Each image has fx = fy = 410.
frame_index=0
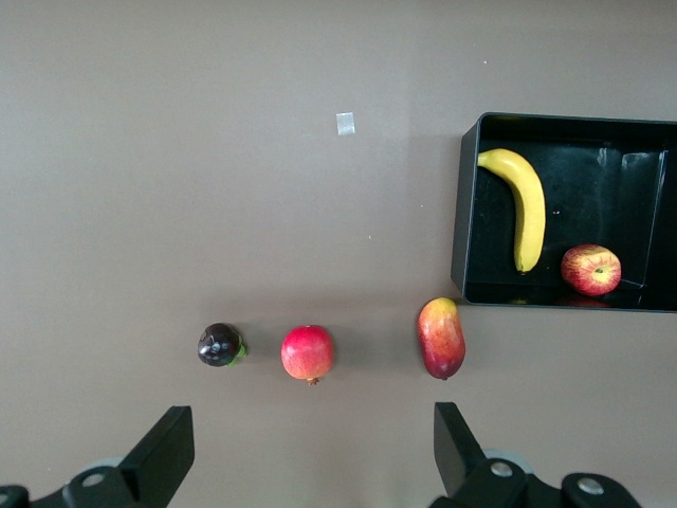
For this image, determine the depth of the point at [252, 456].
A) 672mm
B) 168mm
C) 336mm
A)
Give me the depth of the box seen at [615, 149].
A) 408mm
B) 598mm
B)
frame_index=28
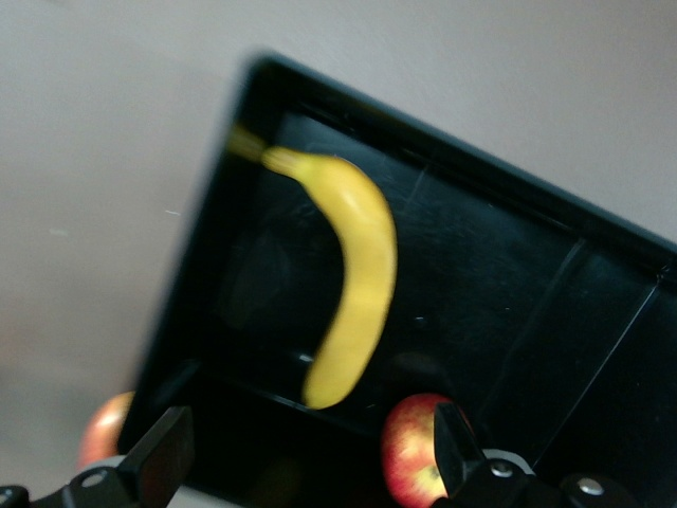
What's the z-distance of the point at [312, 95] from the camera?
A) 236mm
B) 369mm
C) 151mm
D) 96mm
A)
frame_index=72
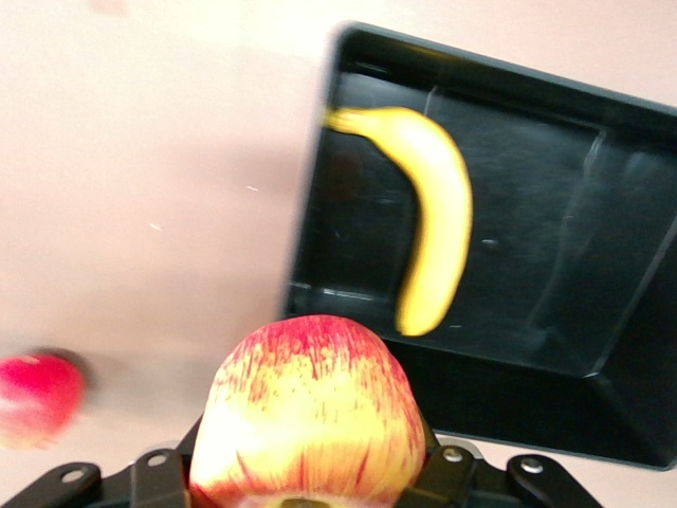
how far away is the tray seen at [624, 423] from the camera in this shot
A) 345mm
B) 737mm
A)
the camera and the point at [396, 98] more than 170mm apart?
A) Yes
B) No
A)
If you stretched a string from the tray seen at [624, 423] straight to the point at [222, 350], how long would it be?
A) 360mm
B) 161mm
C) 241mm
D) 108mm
A)
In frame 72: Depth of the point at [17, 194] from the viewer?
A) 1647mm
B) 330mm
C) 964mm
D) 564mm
B)
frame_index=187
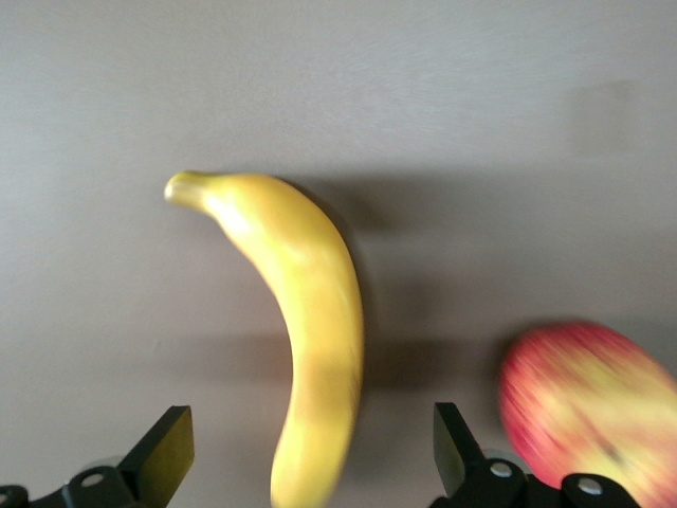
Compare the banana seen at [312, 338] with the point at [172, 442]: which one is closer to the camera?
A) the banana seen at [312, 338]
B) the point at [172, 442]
B)
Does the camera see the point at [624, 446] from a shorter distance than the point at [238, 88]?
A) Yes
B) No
A)
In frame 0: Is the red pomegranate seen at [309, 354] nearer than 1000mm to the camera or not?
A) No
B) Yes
B)
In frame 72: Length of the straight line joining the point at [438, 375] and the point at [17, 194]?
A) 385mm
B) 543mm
A)
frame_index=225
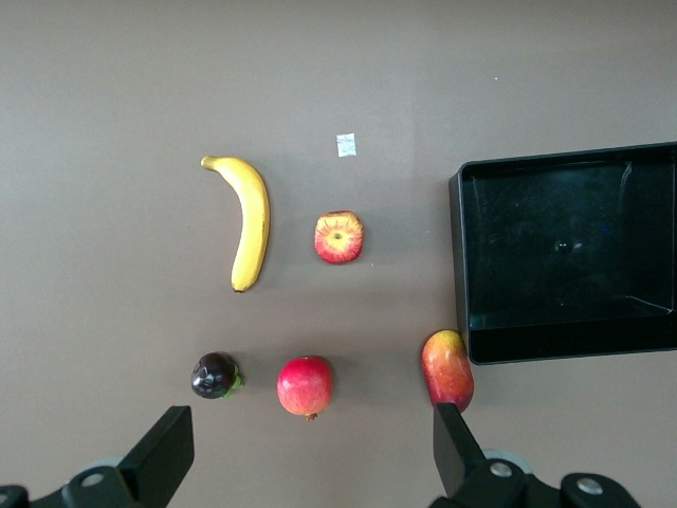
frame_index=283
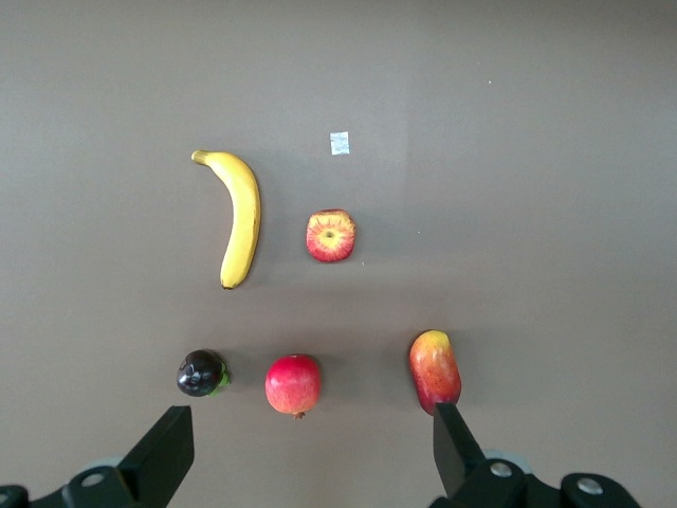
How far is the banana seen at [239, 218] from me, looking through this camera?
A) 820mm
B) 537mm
B)
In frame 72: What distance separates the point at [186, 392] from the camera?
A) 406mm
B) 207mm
A)
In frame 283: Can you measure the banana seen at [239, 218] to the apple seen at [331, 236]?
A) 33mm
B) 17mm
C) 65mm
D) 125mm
D)
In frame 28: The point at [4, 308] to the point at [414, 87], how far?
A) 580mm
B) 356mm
B)
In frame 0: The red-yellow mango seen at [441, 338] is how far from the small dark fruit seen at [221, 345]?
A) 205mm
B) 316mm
B)
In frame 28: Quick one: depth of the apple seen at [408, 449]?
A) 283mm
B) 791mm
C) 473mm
A)
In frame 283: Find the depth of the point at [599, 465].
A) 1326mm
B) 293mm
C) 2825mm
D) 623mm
D)
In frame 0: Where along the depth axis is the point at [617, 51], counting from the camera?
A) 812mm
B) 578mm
B)
